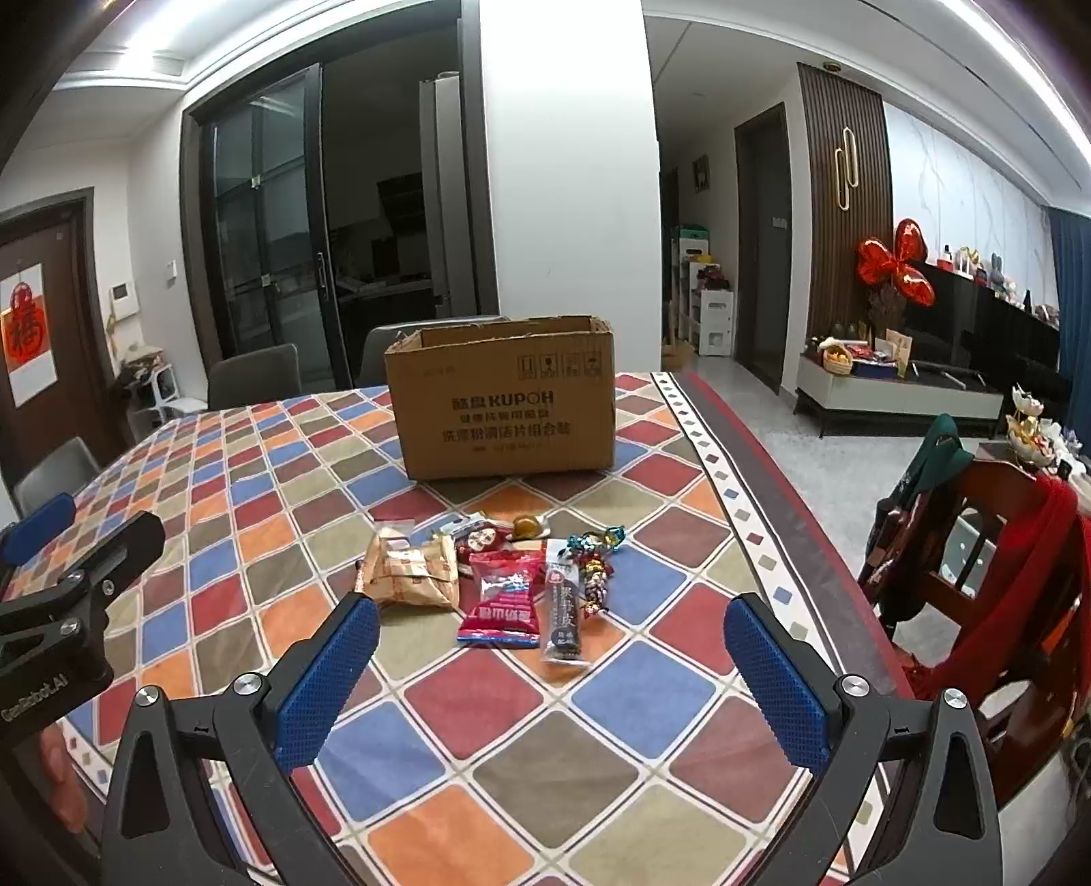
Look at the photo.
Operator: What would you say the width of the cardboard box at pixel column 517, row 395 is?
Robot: 22.5 cm
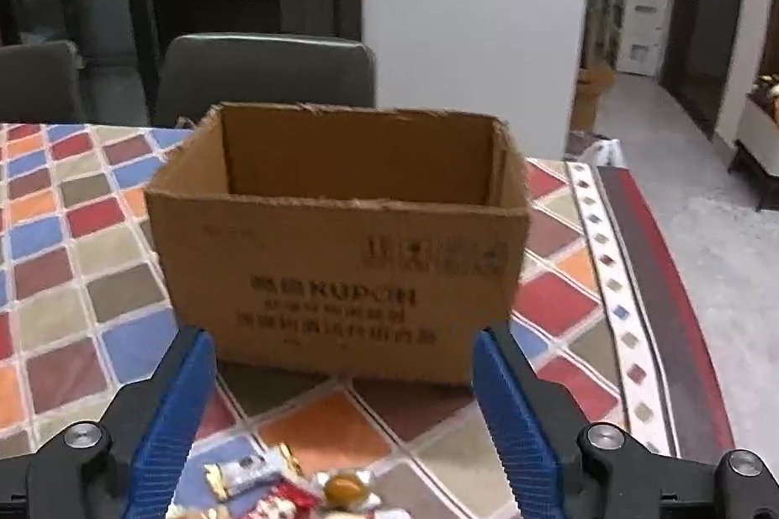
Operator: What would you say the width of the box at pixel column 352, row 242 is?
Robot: 22.0 cm
